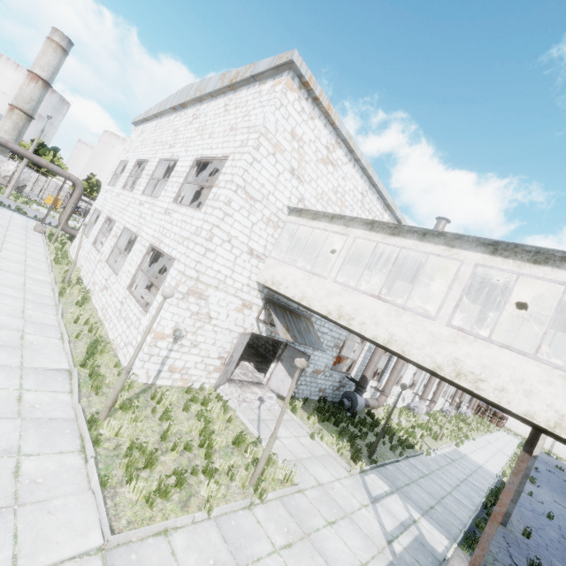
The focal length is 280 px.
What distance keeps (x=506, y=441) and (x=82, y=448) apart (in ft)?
176

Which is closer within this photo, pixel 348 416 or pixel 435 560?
pixel 435 560

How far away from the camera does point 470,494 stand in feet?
44.4

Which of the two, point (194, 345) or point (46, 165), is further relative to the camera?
point (46, 165)

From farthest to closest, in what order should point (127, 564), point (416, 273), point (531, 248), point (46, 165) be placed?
point (46, 165) > point (416, 273) > point (531, 248) > point (127, 564)

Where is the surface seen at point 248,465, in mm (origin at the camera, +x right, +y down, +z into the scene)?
(-867, 4651, 7207)

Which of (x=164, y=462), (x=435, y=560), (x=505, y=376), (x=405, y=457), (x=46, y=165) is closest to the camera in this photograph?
(x=505, y=376)

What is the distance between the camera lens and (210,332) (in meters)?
10.0

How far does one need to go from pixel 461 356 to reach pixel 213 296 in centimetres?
724

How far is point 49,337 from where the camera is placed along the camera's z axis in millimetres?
8844

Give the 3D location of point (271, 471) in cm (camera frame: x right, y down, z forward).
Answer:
(-31, 488, 732)

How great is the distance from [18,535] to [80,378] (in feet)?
14.4

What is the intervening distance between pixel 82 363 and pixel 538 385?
10667mm

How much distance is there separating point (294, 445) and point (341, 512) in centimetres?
259

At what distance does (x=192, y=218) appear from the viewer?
984 cm

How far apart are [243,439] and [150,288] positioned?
1582 centimetres

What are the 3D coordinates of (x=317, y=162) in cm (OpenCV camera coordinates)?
(134, -463, 1086)

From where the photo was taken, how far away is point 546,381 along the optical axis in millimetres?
4848

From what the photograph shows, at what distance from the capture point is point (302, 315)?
1279 centimetres

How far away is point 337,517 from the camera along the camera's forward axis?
7.31 m

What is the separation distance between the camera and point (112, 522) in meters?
4.57

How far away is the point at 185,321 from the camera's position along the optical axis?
9.27 m

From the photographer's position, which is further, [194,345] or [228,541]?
[194,345]
